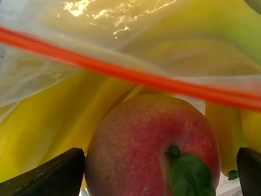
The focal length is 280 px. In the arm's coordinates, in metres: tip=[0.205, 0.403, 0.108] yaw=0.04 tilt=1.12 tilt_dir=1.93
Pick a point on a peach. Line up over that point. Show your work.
Peach: at (149, 174)
Where the gripper would land: (160, 153)
Error right in the image ≈ 0.008 m (measured parallel to the ground, though from here the point appears left of the landing spot)
Error up in the image ≈ -0.010 m
Image right, in the arm's axes = (cos(yaw), sin(yaw)) = (cos(0.04), sin(0.04)) = (0.999, 0.040)
Image up, in the arm's axes = (-sin(yaw), cos(yaw)) = (-0.040, 0.999)
Move = error right × image right + error up × image up = 0.008 × (0.999, 0.040) + (-0.010) × (-0.040, 0.999) = (0.008, -0.010) m
New position = tip + move = (0.205, 0.403) + (0.008, -0.010) = (0.213, 0.393) m
Distance to move = √(0.008² + (-0.010)²) = 0.013 m
Lined up to begin with (within 0.02 m)? 0.013 < 0.02, so yes
